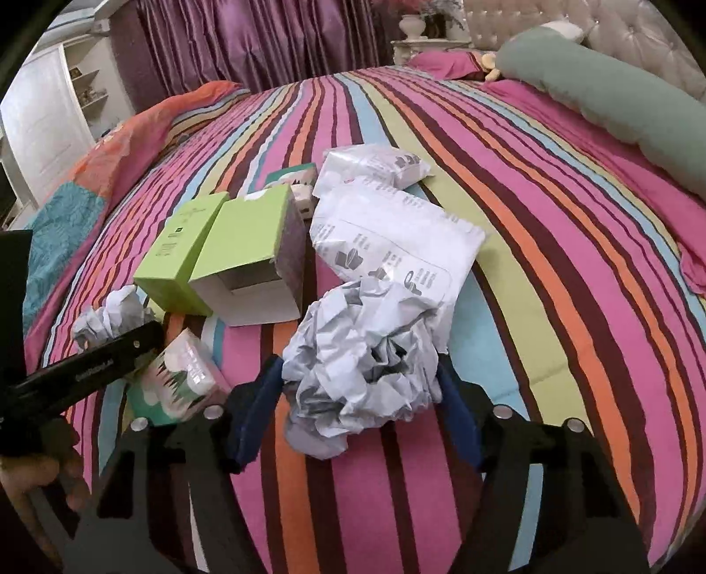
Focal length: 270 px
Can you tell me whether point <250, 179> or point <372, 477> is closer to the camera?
Point <372, 477>

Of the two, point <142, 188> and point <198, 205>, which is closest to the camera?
Point <198, 205>

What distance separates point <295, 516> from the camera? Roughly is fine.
About 93 millimetres

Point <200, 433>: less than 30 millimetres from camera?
Nope

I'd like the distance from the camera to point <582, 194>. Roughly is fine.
About 201 millimetres

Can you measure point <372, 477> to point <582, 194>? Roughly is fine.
About 315 millimetres

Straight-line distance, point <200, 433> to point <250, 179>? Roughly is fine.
About 311 millimetres

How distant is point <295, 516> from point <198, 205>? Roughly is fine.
About 225 millimetres

